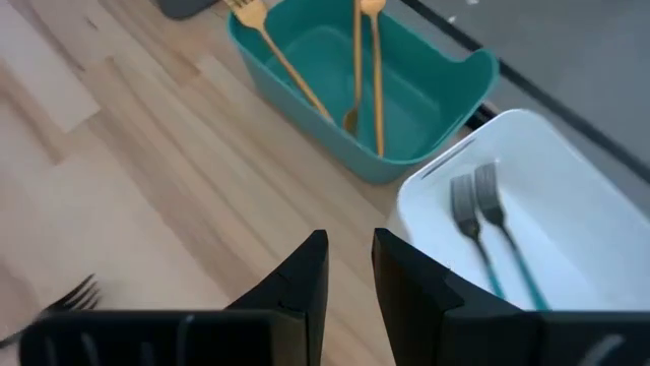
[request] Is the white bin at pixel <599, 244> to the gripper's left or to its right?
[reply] right
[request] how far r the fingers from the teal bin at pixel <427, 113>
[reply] 25.6 cm
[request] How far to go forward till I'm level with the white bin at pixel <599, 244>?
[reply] 12.0 cm
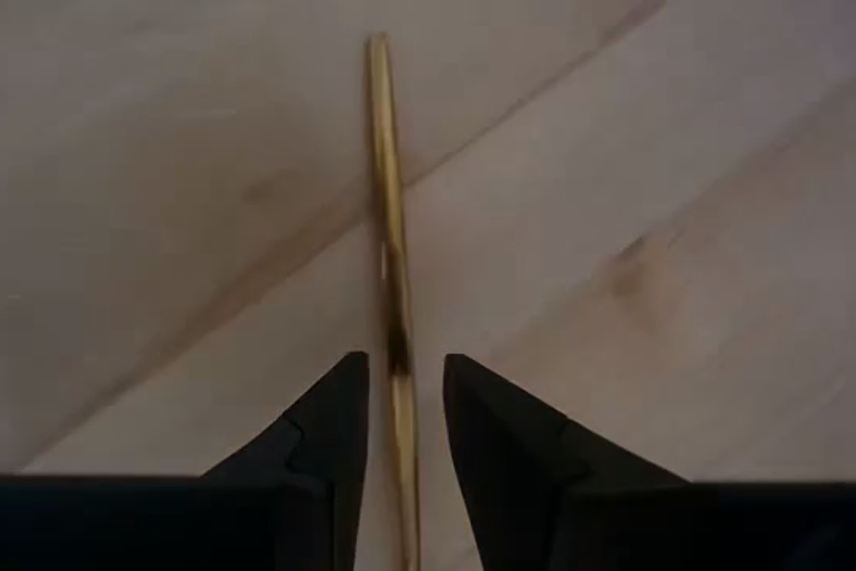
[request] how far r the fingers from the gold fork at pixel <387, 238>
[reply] 3.2 cm
